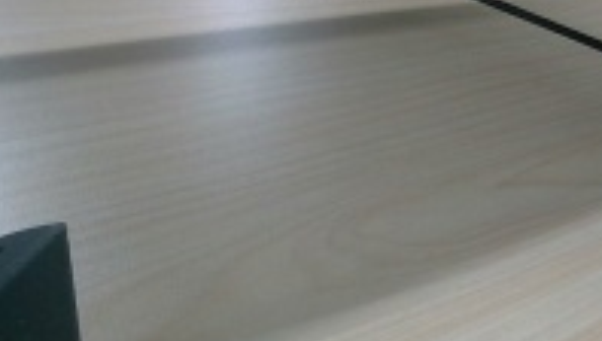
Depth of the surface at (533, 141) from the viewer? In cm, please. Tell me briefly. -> The surface at (533, 141) sits 27.6 cm from the camera.
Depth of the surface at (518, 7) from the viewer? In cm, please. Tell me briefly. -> The surface at (518, 7) sits 45.0 cm from the camera.
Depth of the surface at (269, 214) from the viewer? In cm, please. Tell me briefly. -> The surface at (269, 214) sits 21.0 cm from the camera.
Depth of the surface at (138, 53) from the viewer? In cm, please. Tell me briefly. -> The surface at (138, 53) sits 31.8 cm from the camera.
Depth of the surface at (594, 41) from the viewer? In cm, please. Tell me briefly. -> The surface at (594, 41) sits 40.1 cm from the camera.
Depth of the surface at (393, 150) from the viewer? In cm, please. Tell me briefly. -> The surface at (393, 150) sits 25.6 cm from the camera.
